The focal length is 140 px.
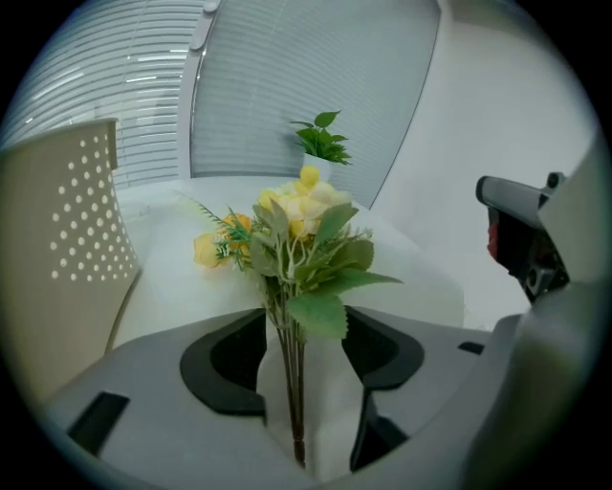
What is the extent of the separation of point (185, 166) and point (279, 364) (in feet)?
1.47

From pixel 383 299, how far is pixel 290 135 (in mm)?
502

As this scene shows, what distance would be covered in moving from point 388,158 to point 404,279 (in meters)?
0.90

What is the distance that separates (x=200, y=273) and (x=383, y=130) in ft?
3.07

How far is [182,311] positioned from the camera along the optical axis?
99 mm

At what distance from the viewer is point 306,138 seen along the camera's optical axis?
383 millimetres

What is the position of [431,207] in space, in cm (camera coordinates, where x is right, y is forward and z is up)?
(81.8, 74.2, 22.8)

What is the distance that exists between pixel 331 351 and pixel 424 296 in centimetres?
19.8

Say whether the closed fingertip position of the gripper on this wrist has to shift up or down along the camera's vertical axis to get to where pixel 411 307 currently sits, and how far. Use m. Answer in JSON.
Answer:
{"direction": "down", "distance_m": 0.043}

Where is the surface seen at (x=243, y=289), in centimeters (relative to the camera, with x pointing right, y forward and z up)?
(-6.4, 13.8, -4.9)

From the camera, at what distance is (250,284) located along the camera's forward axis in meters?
0.14

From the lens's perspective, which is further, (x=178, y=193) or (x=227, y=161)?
(x=227, y=161)

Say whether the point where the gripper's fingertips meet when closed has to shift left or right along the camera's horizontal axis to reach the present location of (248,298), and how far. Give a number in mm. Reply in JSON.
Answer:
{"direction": "left", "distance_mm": 65}

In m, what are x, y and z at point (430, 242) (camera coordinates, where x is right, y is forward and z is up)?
(0.842, 0.788, -0.002)

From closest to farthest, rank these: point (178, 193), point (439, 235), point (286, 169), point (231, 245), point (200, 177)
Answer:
point (231, 245) < point (178, 193) < point (200, 177) < point (286, 169) < point (439, 235)

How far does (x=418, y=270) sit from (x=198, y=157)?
1.933 feet

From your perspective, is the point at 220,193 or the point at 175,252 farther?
the point at 220,193

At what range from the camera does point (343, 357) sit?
4.36 inches

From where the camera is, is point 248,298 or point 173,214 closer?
point 248,298

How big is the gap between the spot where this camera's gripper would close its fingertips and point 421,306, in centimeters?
19.2

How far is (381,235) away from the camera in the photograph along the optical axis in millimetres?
316

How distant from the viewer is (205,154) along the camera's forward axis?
0.30 meters

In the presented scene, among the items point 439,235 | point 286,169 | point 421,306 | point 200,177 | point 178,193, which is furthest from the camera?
point 439,235

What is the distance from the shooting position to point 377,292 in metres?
0.18

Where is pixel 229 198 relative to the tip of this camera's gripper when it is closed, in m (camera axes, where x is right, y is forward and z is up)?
(-0.164, 0.162, 0.144)

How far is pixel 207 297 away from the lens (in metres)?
0.12

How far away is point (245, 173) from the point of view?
406 mm
